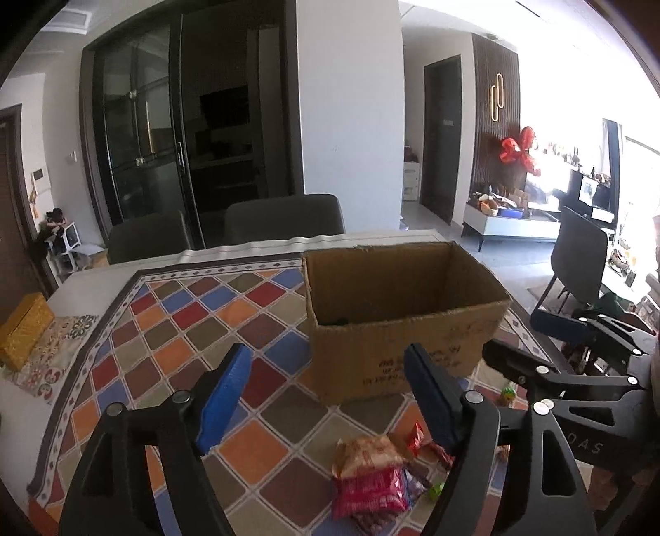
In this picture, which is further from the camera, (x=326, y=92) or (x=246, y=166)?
(x=246, y=166)

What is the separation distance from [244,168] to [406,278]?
3.105m

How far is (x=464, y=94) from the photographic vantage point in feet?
5.829

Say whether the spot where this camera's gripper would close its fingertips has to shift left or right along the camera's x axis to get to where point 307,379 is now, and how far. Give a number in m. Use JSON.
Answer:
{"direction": "left", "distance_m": 0.027}

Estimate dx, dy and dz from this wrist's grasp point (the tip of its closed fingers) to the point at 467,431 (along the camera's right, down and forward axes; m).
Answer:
(0.046, 0.014, -0.069)

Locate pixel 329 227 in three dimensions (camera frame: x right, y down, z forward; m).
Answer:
(0.009, -0.159, 0.753)

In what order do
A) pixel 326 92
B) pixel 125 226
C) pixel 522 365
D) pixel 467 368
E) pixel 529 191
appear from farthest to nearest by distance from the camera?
pixel 529 191
pixel 326 92
pixel 125 226
pixel 467 368
pixel 522 365

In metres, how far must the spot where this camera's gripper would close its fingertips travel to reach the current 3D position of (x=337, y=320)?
0.271

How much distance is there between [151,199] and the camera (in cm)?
134.9

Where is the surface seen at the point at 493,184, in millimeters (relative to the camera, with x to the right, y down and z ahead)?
(1755, -1017, 2113)

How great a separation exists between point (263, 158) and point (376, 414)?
156.3 cm

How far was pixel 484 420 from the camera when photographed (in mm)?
61

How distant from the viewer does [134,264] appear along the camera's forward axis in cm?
65.3

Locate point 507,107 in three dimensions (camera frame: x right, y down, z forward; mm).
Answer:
(1841, -1757, 1619)

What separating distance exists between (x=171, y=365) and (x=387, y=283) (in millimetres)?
372

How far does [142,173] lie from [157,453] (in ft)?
5.601

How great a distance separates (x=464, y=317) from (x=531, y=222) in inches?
107.59

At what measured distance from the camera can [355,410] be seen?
0.292 m

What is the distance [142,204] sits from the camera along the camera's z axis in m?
1.358

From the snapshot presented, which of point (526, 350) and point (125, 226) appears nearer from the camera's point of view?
point (526, 350)

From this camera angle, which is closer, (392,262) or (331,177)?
(392,262)

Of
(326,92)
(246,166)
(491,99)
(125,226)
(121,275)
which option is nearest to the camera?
(121,275)

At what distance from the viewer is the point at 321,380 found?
0.259 meters

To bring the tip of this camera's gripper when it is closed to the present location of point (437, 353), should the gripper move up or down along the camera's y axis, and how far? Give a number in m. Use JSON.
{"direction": "down", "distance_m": 0.047}

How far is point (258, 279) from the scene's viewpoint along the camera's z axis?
1.802 feet

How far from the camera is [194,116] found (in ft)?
8.256

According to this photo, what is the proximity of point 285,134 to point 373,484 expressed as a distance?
58.79 inches
